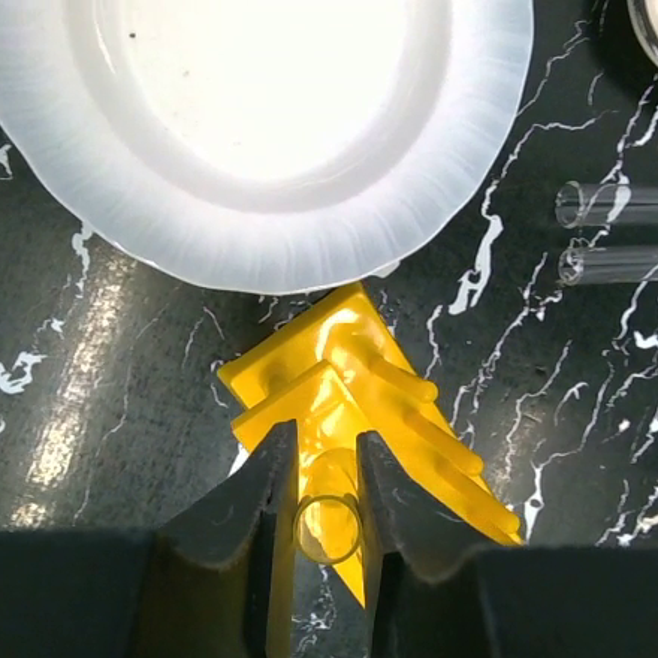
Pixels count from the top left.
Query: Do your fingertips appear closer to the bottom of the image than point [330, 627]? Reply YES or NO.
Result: NO.
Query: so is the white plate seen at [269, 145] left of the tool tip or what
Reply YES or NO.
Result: YES.
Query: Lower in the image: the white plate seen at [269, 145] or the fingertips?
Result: The fingertips.
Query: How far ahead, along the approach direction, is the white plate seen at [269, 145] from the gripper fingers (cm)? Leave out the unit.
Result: 14.9
